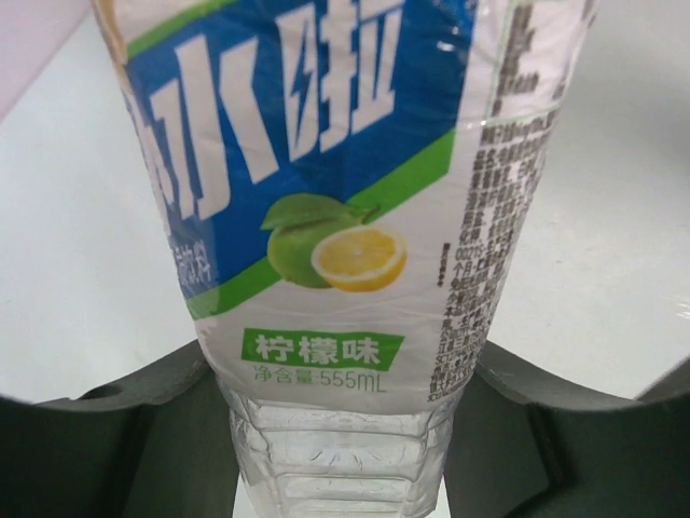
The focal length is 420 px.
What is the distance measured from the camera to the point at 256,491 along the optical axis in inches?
4.27

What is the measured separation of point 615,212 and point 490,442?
0.315 meters

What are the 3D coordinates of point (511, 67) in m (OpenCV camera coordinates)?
(0.020, -0.025, 0.053)

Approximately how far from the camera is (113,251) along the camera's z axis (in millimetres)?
470

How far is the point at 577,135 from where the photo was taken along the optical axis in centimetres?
34.2

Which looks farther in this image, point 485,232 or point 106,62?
point 106,62

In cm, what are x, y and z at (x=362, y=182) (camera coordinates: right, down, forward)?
(0.2, -1.1, 6.0)

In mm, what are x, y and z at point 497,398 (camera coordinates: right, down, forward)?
(28, 26, 79)

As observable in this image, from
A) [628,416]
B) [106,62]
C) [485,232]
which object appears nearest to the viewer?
[628,416]

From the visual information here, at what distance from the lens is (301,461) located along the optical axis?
98mm

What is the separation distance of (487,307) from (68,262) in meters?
0.541

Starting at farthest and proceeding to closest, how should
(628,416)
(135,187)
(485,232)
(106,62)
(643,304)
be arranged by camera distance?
(106,62) → (135,187) → (643,304) → (485,232) → (628,416)

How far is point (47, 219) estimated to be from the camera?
0.505 meters

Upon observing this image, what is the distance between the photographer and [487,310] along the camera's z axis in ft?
0.259

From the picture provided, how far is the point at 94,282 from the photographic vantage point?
0.473 m

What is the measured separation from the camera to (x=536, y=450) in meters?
0.064

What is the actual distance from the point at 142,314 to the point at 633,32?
20.61 inches

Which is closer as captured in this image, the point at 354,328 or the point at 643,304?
the point at 354,328

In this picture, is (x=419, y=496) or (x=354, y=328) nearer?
(x=354, y=328)

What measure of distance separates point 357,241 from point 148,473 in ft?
0.166

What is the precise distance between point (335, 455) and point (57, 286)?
1.696ft

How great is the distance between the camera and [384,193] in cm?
6.1

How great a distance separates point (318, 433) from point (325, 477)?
1.5 centimetres
